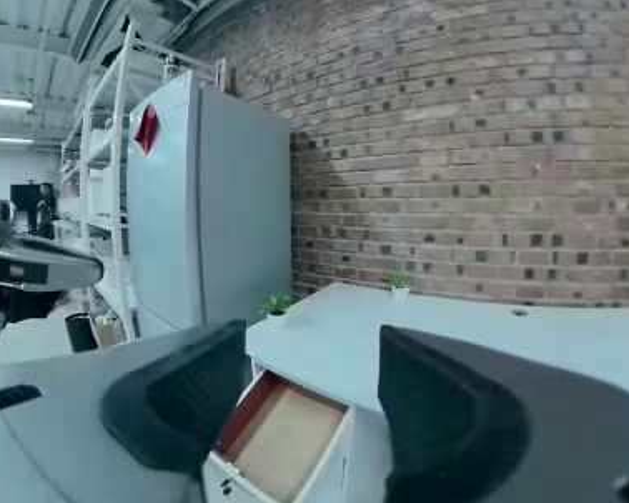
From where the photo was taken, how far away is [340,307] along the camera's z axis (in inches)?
34.72

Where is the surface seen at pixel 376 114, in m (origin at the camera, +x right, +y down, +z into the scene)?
(0.258, -0.546, 0.905)

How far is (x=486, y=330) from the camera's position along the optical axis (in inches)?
25.59

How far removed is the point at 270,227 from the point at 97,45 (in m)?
2.572

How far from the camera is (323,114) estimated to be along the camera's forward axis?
3.364 ft

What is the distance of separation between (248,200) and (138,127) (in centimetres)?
49.8

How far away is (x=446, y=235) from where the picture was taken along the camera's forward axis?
0.868m

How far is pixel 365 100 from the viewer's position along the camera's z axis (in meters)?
0.917

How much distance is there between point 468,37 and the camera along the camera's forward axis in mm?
649

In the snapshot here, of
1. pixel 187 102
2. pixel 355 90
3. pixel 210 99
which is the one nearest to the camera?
pixel 187 102

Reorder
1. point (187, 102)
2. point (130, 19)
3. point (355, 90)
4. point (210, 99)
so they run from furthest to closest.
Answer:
1. point (130, 19)
2. point (355, 90)
3. point (210, 99)
4. point (187, 102)

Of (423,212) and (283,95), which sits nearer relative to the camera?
(423,212)

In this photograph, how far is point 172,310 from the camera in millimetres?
795

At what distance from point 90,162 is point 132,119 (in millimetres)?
895

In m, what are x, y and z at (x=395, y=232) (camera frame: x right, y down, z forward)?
(0.317, -0.070, 0.967)

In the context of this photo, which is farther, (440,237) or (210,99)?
(440,237)

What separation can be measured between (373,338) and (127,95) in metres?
1.911

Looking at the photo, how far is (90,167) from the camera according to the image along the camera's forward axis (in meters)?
1.403

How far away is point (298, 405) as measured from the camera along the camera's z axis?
0.706 meters

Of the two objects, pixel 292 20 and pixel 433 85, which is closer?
pixel 433 85

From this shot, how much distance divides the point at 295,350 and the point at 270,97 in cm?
119.8

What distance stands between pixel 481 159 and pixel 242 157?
85.7 cm

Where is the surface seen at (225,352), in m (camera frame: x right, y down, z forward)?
(-0.031, 0.037, 0.086)
